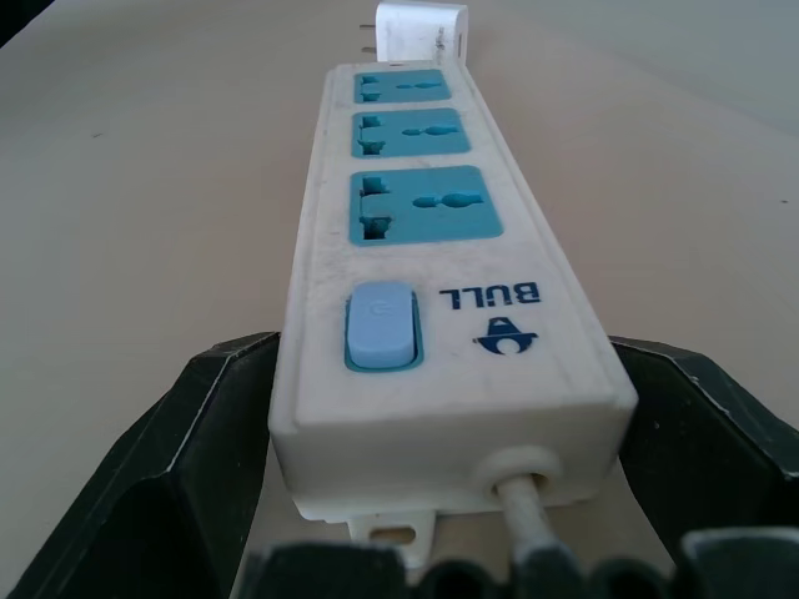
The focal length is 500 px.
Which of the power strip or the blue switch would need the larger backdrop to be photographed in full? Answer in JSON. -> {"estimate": "the power strip"}
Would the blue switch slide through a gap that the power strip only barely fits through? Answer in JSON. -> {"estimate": "yes"}
